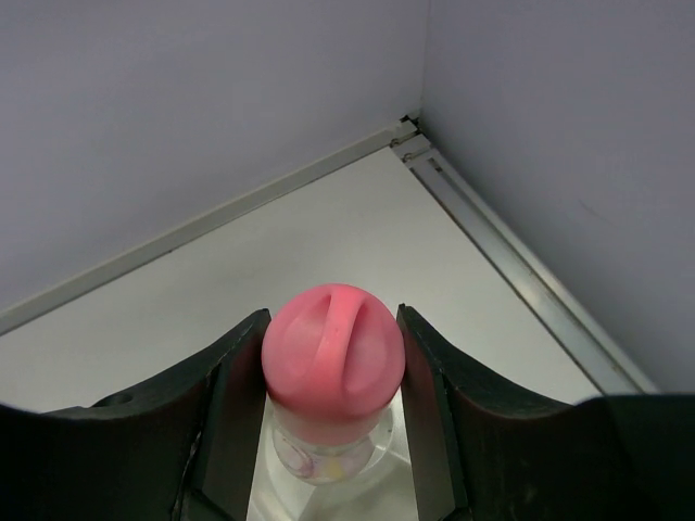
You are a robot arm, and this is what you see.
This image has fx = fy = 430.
### Give the depth of pixel (655,294) relative to the camera. Use m.
0.352 m

### Is the separation between pixel (454,77) and the camera under 0.2 m? (Y/N)
N

### Tell me how far into the scene the pink-capped marker at (331,353) sits, measured from the camera. Use m.
0.105 m

### Estimate the distance between the camera and pixel (196,72). Use m.
0.369 m

### If I'm looking through this camera, how far away is pixel (439,226) in m?
0.460 m

### I'm trying to tell which is farther from the camera, pixel (451,271) or pixel (661,166).
pixel (451,271)

### Taking depth into account, what's the distance between the pink-capped marker at (331,353) and pixel (367,215) in m?
0.378 m

